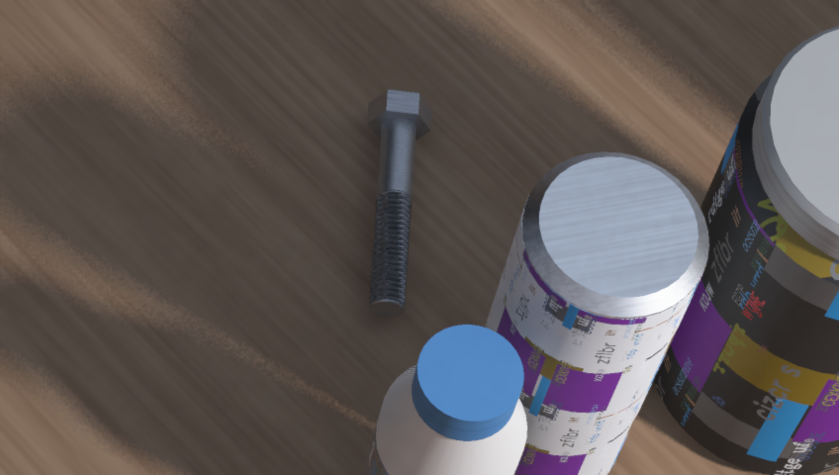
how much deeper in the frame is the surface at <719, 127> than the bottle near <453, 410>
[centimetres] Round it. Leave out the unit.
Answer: 19
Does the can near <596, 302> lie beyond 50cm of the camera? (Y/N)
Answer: Y.
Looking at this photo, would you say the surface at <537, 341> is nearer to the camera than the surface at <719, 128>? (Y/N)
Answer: Y.
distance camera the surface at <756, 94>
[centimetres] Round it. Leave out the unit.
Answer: 77
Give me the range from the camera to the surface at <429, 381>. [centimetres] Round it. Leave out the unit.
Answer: 73
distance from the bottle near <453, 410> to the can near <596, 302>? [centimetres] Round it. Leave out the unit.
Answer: 5
